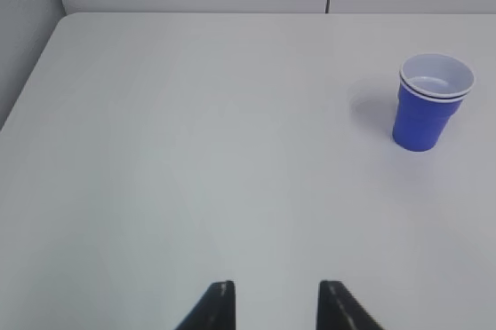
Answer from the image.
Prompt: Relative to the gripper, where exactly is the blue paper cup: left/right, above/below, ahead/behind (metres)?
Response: right: 0.177 meters, up: 0.020 meters and forward: 0.387 meters

